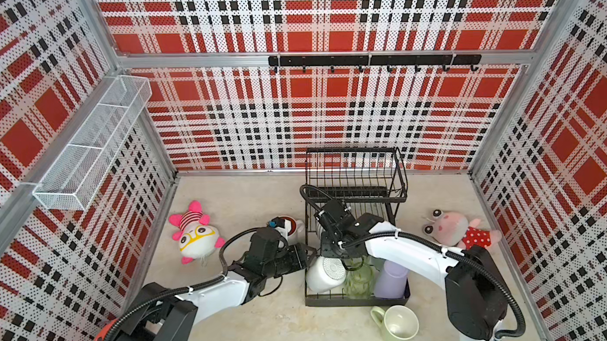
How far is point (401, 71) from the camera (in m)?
0.969
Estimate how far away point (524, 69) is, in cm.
93.8
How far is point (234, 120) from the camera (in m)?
1.113
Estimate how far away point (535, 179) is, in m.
0.948
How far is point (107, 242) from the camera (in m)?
0.894
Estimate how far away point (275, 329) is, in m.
0.865
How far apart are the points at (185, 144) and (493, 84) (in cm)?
106.0
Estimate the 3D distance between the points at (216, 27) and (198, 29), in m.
0.050
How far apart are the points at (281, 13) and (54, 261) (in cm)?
80.4
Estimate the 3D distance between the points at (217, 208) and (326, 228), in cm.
53.9
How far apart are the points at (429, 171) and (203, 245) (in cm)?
88.9
